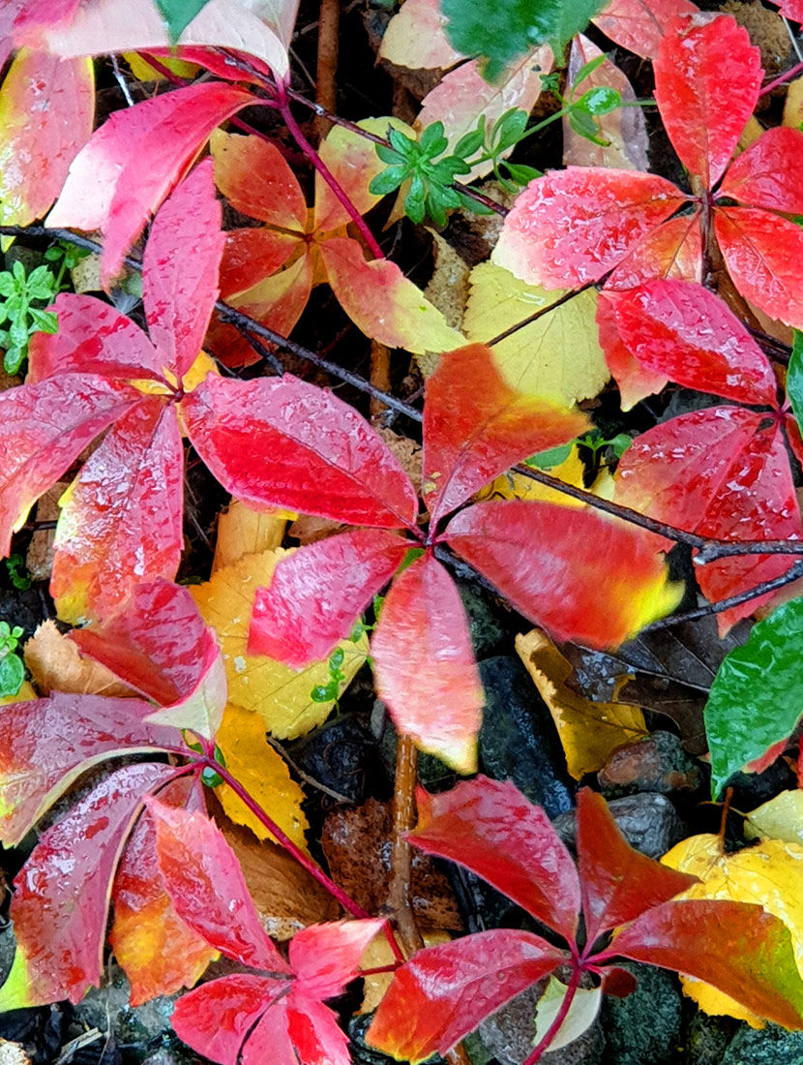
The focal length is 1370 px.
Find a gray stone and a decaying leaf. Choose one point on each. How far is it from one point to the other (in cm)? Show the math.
Gray stone: at (522, 737), depth ≈ 51.0 cm
Decaying leaf: at (576, 711), depth ≈ 50.5 cm
Offset in the image plane ≈ 2.2 cm
Depth offset = 51.0 − 50.5 = 0.5 cm
Total distance = √(offset in the image plane² + depth offset²) = √(2.2² + 0.5²) = 2.3 cm
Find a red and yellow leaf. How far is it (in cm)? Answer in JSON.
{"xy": [429, 663], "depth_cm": 39.7}
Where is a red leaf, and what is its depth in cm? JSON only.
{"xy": [297, 450], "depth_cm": 40.7}
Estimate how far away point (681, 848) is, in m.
0.476
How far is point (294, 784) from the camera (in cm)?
50.7
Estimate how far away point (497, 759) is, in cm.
50.8
